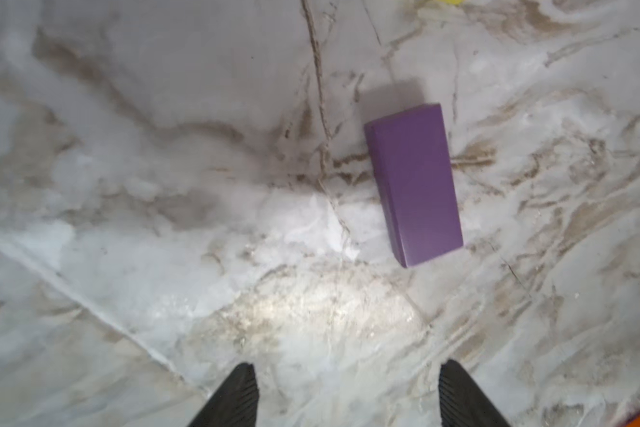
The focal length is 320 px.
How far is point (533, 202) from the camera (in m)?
0.166
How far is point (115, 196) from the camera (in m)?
0.122
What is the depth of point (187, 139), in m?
0.123
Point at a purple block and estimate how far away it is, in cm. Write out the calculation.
Position in the image: (408, 143)
Opposite edges: (401, 112), (434, 257)
Size in pixels = √((434 - 401)² + (257 - 112)²) = 149 px
Real size ≈ 6.0 cm
Distance = focal length × real size / size in pixels = 320 × 6.0 / 149 = 12.9 cm
